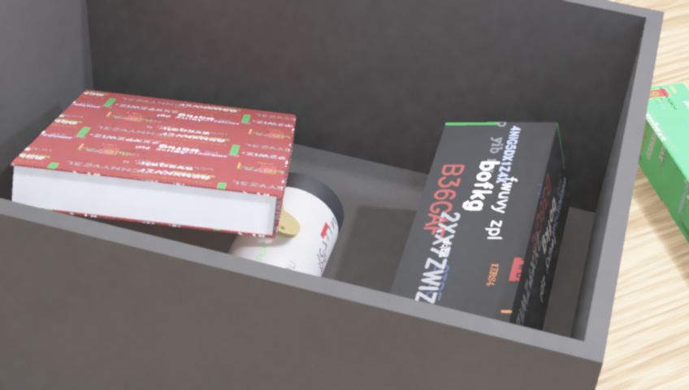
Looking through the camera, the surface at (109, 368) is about 28 in away.
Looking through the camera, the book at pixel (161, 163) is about 29 in away.
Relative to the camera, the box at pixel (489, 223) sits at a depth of 31 in.
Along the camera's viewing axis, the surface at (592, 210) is 37 in out.
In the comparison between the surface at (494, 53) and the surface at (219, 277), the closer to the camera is the surface at (219, 277).
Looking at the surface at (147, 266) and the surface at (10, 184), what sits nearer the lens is the surface at (147, 266).
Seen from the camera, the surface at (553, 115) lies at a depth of 35 in.
